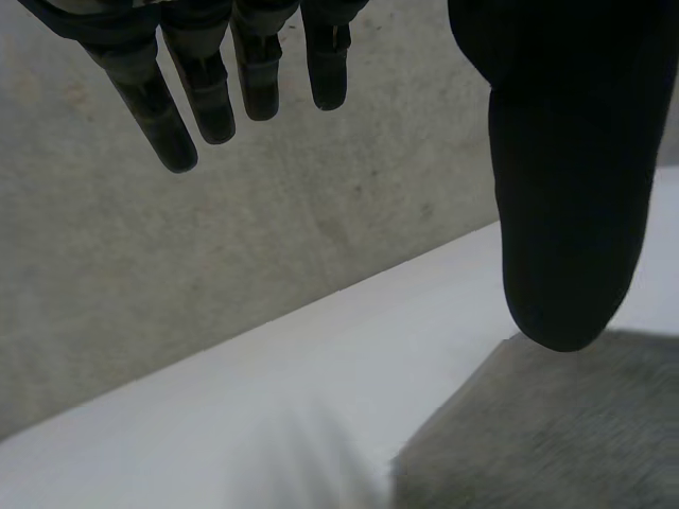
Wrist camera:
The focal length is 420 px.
Question: Distance of the spot at pixel x=367, y=417 from camera < 0.7 meters? Return a boolean.
Answer: true

Question: How much is the distance from the spot at pixel x=220, y=414 to the spot at pixel x=98, y=458? Measure in meters.
Answer: Roughly 0.139 meters in a straight line.

Question: Depth of the spot at pixel x=439, y=424 from the viewer? Measure in meters.
Answer: It's about 0.305 meters away.

Question: What depth does the camera see the spot at pixel x=220, y=414 at? Measure in meters.
Answer: Roughly 0.438 meters from the viewpoint.

Question: which one is more distant the spot at pixel x=396, y=70 or the spot at pixel x=98, y=458
Answer: My answer is the spot at pixel x=396, y=70.

Question: For this image, determine the depth of the spot at pixel x=138, y=421. Measure in meters.
Answer: I'd estimate 0.492 meters.

